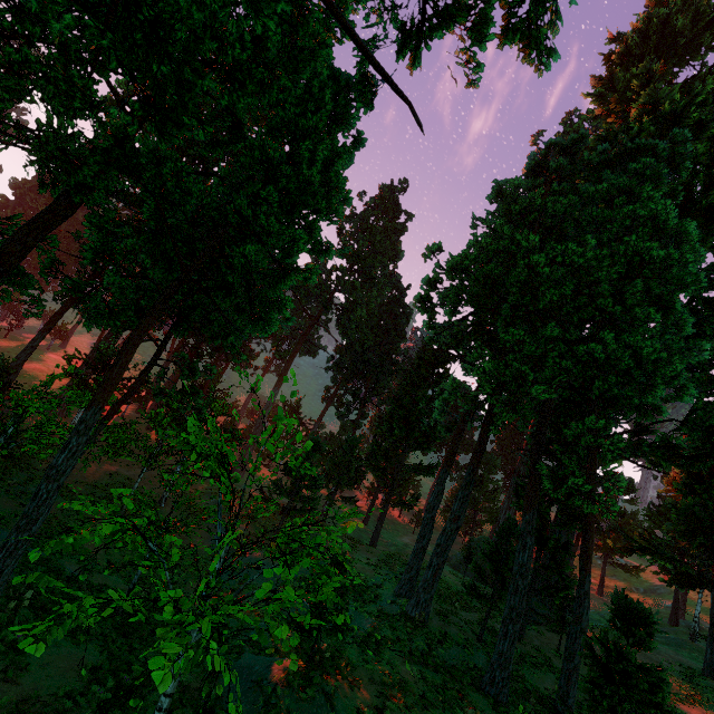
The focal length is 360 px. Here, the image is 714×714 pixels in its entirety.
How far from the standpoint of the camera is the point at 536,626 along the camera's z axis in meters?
24.6

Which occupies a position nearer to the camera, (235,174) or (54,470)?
(54,470)

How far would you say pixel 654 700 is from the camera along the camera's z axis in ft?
34.3

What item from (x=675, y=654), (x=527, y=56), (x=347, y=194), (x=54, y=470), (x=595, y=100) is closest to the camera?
(x=527, y=56)

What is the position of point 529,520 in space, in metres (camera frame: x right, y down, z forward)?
(7.84, 7.43, 16.23)

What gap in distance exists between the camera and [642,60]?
3450 cm

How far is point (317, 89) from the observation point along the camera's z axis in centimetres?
1481

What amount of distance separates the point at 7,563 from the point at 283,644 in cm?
938

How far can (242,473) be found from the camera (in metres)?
40.2

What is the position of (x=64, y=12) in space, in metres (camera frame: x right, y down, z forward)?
(-4.99, -5.86, 6.08)

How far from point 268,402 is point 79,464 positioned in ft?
60.2

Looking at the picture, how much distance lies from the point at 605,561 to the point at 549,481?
4938 centimetres

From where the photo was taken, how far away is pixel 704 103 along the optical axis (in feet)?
90.7

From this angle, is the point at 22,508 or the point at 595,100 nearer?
the point at 22,508

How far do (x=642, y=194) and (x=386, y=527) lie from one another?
44.6 metres

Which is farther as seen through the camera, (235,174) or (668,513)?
(668,513)

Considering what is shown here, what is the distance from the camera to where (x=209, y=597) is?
628cm

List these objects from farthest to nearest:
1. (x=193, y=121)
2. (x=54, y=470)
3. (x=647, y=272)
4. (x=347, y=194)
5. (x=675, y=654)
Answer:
(x=675, y=654)
(x=647, y=272)
(x=347, y=194)
(x=54, y=470)
(x=193, y=121)

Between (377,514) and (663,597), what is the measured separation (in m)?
41.7

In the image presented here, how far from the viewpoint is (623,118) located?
113 feet

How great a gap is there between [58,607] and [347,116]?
19307mm

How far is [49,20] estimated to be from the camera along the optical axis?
19.1 ft

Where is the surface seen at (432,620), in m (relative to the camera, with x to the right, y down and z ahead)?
(3.79, 13.28, 17.97)
